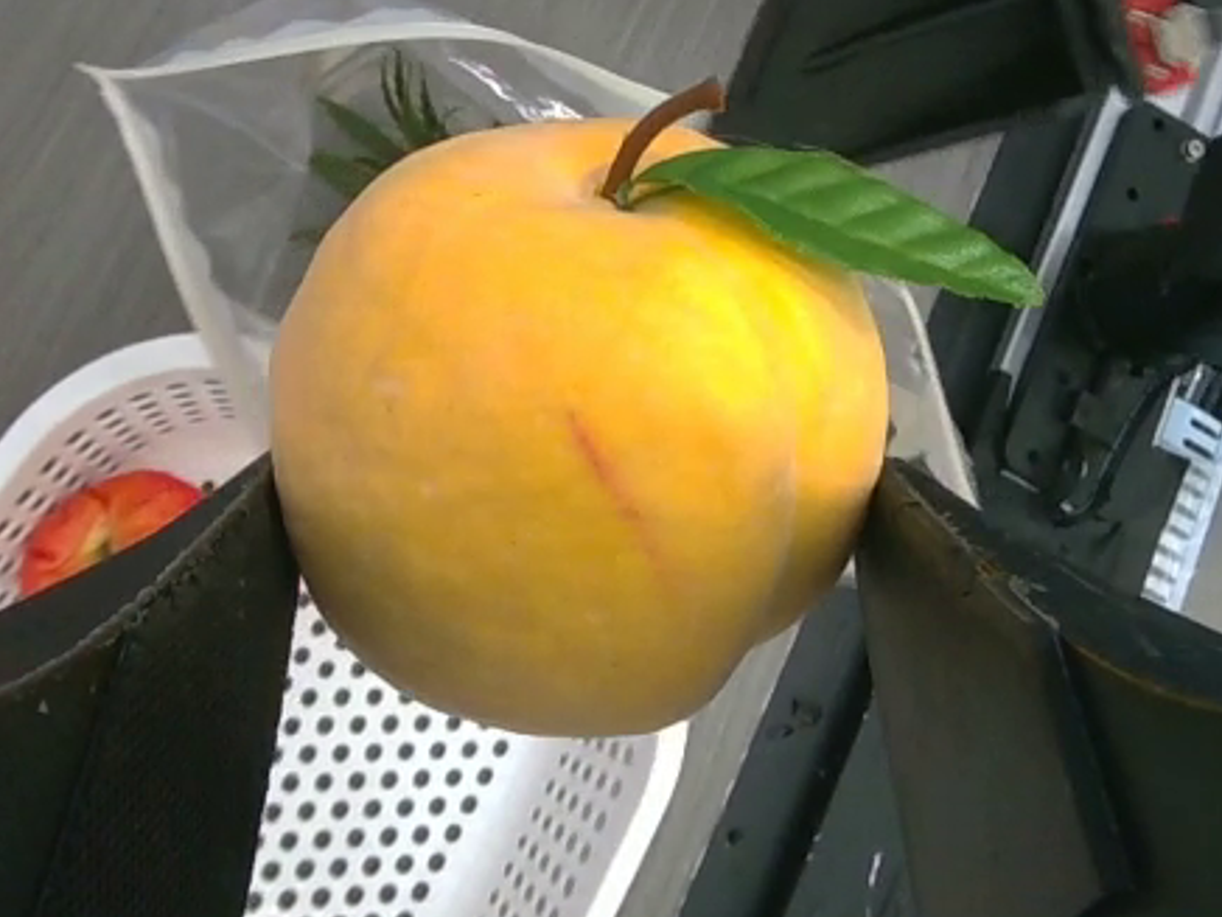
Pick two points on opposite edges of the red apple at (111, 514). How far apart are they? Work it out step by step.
Physical size: about 5.4 cm
Opposite edges: (21, 562), (178, 479)
Size in pixels = sqrt((178 - 21)^2 + (562 - 479)^2) = 178 px
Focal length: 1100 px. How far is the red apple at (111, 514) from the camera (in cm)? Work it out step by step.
Depth = focal length * physical size / size in pixels = 1100 * 5.4 / 178 = 33.4 cm
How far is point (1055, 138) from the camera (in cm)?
54.4
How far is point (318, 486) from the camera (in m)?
0.12
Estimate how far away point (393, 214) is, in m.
0.12
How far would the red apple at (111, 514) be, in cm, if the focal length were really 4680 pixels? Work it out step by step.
Depth = focal length * physical size / size in pixels = 4680 * 5.4 / 178 = 142.0 cm
